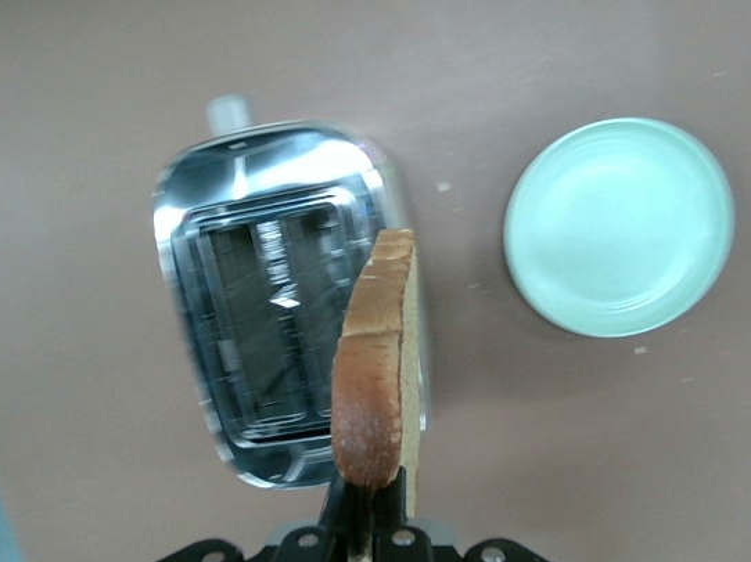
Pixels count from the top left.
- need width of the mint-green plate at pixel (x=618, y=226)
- I'd say 20.7 centimeters.
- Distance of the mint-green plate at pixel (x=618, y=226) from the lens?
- 50.1 centimeters or so.
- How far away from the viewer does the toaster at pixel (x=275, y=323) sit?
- The depth is 35.6 centimeters.
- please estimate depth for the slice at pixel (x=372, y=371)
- The slice at pixel (x=372, y=371) sits about 14.4 centimeters away.
